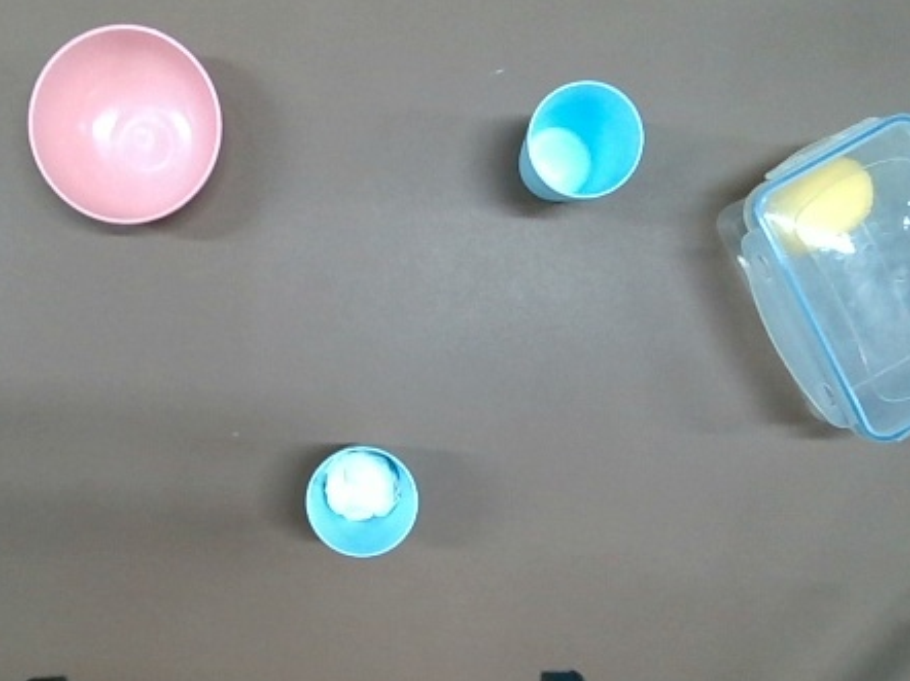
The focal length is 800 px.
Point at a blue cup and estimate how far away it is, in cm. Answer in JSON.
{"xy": [583, 149], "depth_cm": 59.3}
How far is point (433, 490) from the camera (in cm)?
62.6
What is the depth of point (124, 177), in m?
0.592
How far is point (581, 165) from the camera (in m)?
0.595
